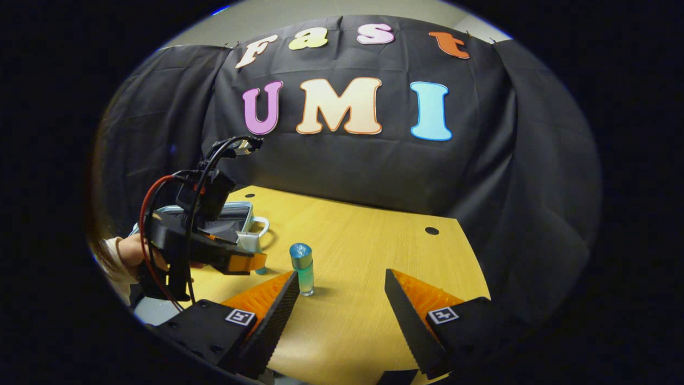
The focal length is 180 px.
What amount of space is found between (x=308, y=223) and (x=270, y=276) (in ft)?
0.880

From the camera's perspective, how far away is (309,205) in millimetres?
725

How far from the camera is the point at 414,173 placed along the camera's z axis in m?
0.656

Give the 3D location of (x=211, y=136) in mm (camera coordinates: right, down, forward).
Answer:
(-835, -417, 831)

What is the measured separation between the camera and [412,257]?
0.425 m

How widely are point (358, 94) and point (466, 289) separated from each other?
0.840 m

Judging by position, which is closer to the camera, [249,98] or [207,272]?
[207,272]

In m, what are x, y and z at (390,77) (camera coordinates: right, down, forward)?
(0.204, -0.562, 0.574)

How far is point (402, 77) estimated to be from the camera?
560mm

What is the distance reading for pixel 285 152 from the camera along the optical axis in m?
0.761

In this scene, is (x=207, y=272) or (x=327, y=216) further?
(x=327, y=216)

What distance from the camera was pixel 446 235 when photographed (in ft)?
1.700

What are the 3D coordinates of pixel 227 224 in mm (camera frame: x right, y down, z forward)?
(-402, 124, 505)

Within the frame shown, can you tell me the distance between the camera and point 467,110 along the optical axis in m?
0.521

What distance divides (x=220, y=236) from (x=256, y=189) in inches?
18.95

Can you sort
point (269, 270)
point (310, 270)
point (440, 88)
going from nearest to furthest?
point (310, 270) < point (269, 270) < point (440, 88)

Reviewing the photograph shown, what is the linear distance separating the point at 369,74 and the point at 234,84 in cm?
78.8

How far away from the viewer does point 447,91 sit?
0.523 metres

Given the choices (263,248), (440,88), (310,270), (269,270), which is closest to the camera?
(310,270)

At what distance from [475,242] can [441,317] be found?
90.0 cm

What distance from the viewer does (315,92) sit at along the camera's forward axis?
0.650 m

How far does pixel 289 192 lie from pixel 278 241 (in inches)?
15.85
